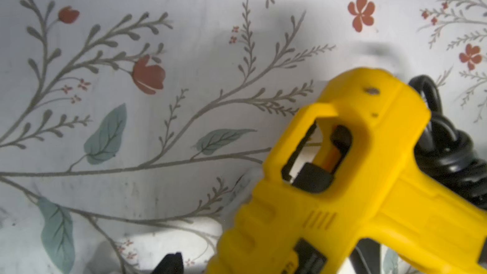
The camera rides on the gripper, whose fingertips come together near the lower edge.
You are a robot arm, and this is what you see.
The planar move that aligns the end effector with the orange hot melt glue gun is 2 cm right and 3 cm up.
